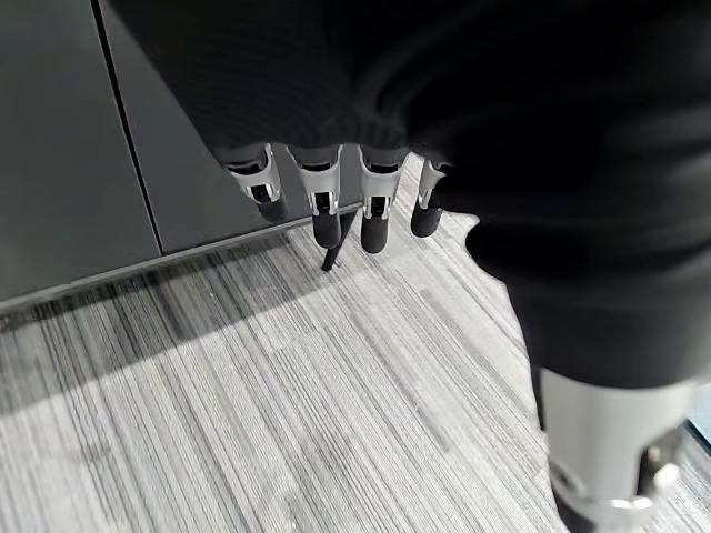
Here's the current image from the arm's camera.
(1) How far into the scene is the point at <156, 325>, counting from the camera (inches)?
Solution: 27.1 in
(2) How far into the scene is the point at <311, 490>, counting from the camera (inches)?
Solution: 23.0 in
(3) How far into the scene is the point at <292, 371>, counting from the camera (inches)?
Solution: 26.9 in
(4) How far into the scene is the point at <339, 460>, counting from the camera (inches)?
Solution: 24.2 in
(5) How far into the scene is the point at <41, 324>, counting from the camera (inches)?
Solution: 25.4 in
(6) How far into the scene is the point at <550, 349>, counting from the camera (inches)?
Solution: 2.8 in
